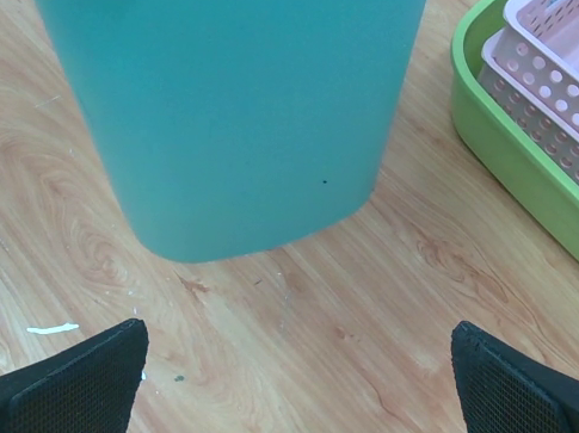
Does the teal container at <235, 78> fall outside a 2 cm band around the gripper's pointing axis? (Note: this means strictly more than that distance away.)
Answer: Yes.
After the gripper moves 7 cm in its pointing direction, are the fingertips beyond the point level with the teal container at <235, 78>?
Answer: No.
